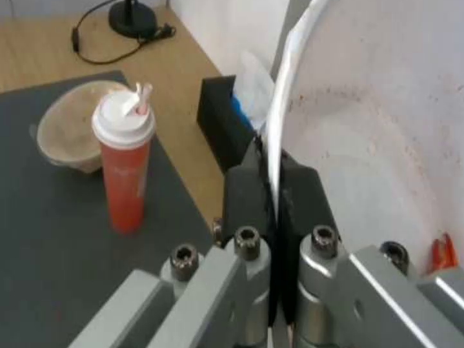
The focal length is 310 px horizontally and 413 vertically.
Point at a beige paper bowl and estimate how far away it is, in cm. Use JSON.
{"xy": [66, 132], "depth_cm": 62.6}
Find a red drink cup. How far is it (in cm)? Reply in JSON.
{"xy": [122, 164], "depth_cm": 47.2}
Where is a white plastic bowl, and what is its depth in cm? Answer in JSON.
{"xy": [418, 117], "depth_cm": 20.8}
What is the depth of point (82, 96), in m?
0.660
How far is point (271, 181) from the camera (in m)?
0.116
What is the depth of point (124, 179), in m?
0.492
